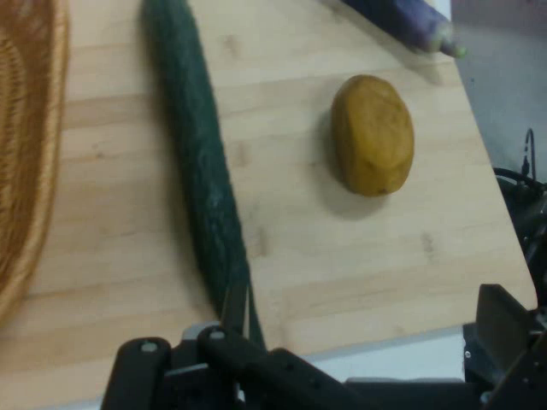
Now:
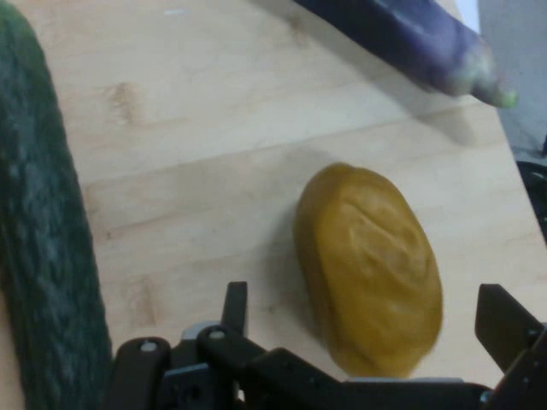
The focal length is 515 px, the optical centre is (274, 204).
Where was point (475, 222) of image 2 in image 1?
[441, 129]
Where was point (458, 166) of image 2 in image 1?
[432, 97]
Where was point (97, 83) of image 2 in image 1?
[216, 33]
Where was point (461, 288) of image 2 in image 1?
[430, 164]
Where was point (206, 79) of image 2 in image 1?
[280, 36]
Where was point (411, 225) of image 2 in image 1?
[399, 103]
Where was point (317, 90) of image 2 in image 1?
[347, 47]
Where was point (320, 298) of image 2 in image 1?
[346, 140]
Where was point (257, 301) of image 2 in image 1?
[306, 159]
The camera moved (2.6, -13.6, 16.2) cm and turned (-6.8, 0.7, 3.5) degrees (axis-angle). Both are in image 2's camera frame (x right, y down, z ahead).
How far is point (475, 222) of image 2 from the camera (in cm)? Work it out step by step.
Same point in image 1: (441, 129)
Lens distortion: small
With the camera's turn undone = (441, 129) rotated by (6.8, -0.7, -3.5) degrees = (431, 55)
Shift in y = 55 - 222 = -167 px
Pixels from centre = 55 - 204 = -149 px
Depth = (focal length * move down - pixels from centre * move ahead) / shift = (515 * (-13.6) - (-149) * 16.2) / (-167) = (-7004 - (-2413.8)) / (-167) = -4590.2 / (-167) = 27.5 cm
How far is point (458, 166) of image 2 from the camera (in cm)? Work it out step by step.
Same point in image 1: (432, 97)
Lens distortion: small
With the camera's turn undone = (432, 97) rotated by (6.8, -0.7, -3.5) degrees = (421, 22)
Shift in y = 22 - 166 = -144 px
Pixels from centre = 22 - 204 = -182 px
Depth = (focal length * move down - pixels from centre * move ahead) / shift = (515 * (-13.6) - (-182) * 16.2) / (-144) = (-7004 - (-2948.4)) / (-144) = -4055.6 / (-144) = 28.2 cm
